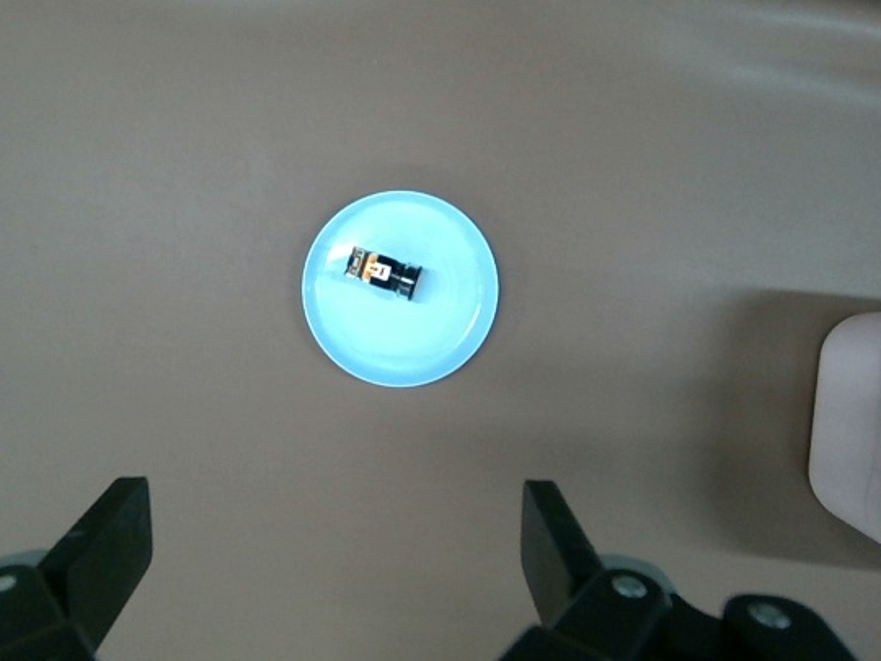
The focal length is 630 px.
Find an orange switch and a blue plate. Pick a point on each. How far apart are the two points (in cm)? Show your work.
Orange switch: pixel (385, 271), depth ~ 58.2 cm
Blue plate: pixel (444, 343), depth ~ 60.8 cm
Gap in the image plane ~ 8.9 cm
Depth gap = 60.8 - 58.2 = 2.6 cm
Distance = sqrt(gap in the image plane**2 + depth gap**2) = sqrt(8.9**2 + 2.6**2) = 9.3 cm
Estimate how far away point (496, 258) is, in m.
0.616
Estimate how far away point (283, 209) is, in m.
0.622
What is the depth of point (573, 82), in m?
0.616
